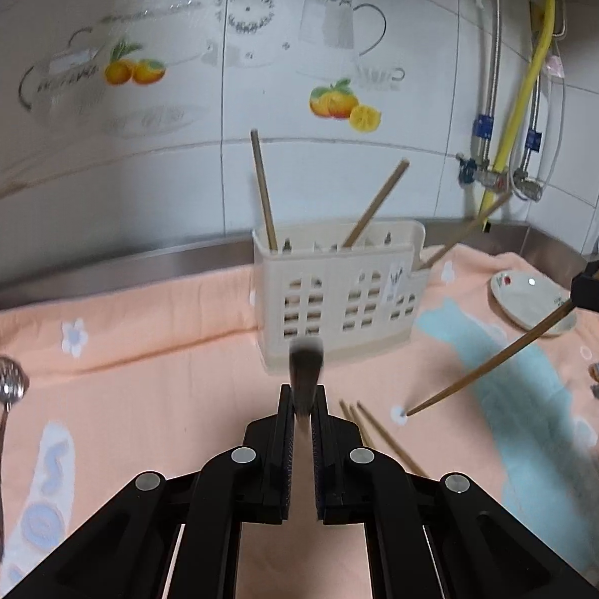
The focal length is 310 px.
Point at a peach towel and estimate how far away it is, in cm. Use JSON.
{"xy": [160, 363], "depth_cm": 32.8}
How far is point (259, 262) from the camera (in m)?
0.27
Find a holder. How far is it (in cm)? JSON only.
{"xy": [340, 303], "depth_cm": 29.8}
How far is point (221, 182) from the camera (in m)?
0.32
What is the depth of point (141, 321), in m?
0.32
